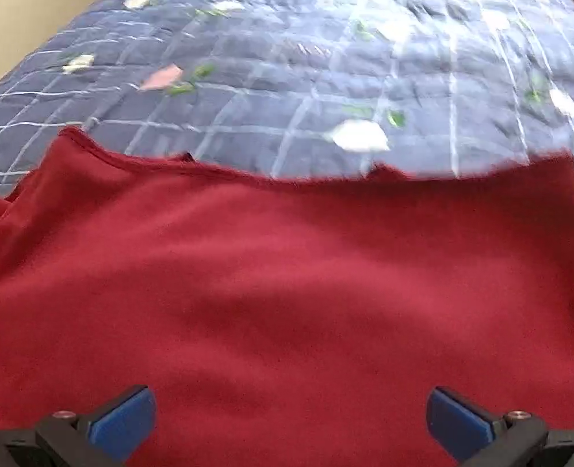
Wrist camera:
[INFO] the garment at (287, 302) or point (174, 100) in front: the garment at (287, 302)
[INFO] camera range to point (100, 429): 3.4 inches
[INFO] point (196, 429)/point (540, 4) closer to camera: point (196, 429)
